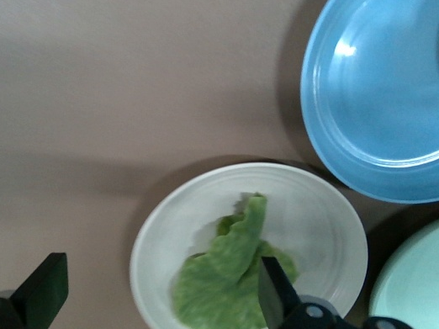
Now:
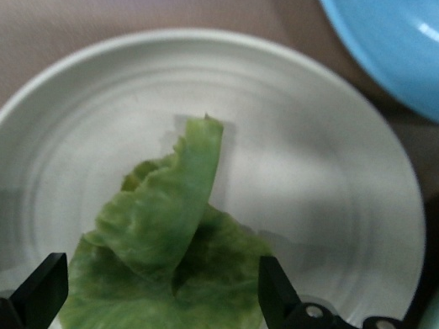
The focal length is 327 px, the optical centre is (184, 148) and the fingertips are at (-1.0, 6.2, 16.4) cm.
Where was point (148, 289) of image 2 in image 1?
[225, 285]
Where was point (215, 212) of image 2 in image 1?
[262, 241]
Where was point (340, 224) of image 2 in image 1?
[327, 243]
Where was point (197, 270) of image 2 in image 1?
[252, 273]
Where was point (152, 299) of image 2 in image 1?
[226, 291]
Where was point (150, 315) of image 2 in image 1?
[223, 301]
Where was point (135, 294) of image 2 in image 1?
[217, 288]
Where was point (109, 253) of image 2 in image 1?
[207, 266]
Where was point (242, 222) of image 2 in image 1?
[275, 244]
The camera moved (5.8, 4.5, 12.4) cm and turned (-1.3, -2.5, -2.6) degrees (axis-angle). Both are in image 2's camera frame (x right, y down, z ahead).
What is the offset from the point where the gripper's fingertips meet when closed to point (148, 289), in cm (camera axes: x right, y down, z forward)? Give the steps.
Match in image 1: (225, 285)
Lens distortion: small
With the camera's turn undone = (225, 285) rotated by (1.3, 2.5, 2.6) degrees = (233, 279)
Shift in x = 233 - 148 = 85 px
Pixels from centre = 233 - 184 = 49 px
Depth = (focal length · move right - pixels from centre · move ahead) / shift = (327 · 5.8 - 49 · 12.4) / 85 = (1896.6 - 607.6) / 85 = 1289 / 85 = 15.2 cm
Right of the camera = (x - centre x) · depth / focal length = (148 - 184) · 15.2 / 327 = -1.7 cm
Down from the camera = (y - centre y) · depth / focal length = (289 - 148) · 15.2 / 327 = 6.6 cm
From the fingertips = (right, down, depth) - fingertips = (-1.7, 6.6, 15.2) - (-1.0, 6.2, 16.4) = (-0.7, 0.4, -1.2) cm
Between the fingers? yes
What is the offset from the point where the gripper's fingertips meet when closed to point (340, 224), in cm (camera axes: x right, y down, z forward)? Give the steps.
Match in image 1: (327, 243)
Lens distortion: small
With the camera's turn undone = (327, 243) rotated by (1.3, 2.5, 2.6) degrees = (339, 244)
Shift in y = 244 - 224 = 20 px
Pixels from centre = 244 - 148 = 96 px
Depth = (focal length · move down - pixels from centre · move ahead) / shift = (327 · 4.5 - 96 · 12.4) / 20 = (1471.5 - 1190.4) / 20 = 281.1 / 20 = 14.1 cm
Right of the camera = (x - centre x) · depth / focal length = (340 - 184) · 14.1 / 327 = 6.7 cm
Down from the camera = (y - centre y) · depth / focal length = (224 - 148) · 14.1 / 327 = 3.3 cm
From the fingertips = (right, down, depth) - fingertips = (6.7, 3.3, 14.1) - (-1.0, 6.2, 16.4) = (7.7, -2.9, -2.3) cm
Between the fingers? no
